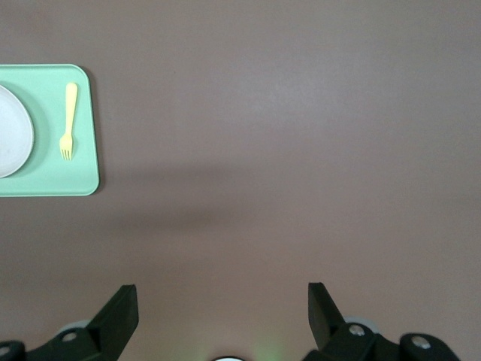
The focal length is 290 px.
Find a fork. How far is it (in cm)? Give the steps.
Pixel: (71, 90)
Edge pixels: (64, 158), (71, 83)
Size in pixels = sqrt((71 - 64)^2 + (158 - 83)^2) = 75 px
Physical size ≈ 15.5 cm
Distance = focal length * physical size / size in pixels = 290 * 15.5 / 75 = 59.9 cm
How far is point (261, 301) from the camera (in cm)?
67.6
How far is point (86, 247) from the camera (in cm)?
65.2
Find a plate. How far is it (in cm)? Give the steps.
Pixel: (16, 123)
Edge pixels: (16, 98), (16, 170)
Size in pixels = 170 - 98 = 72 px
Physical size ≈ 14.9 cm
Distance = focal length * physical size / size in pixels = 290 * 14.9 / 72 = 60.0 cm
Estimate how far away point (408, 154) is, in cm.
60.5
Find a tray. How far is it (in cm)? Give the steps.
Pixel: (46, 174)
Edge pixels: (49, 65), (49, 195)
Size in pixels = 195 - 65 = 130 px
Physical size ≈ 27.0 cm
Distance = focal length * physical size / size in pixels = 290 * 27.0 / 130 = 60.2 cm
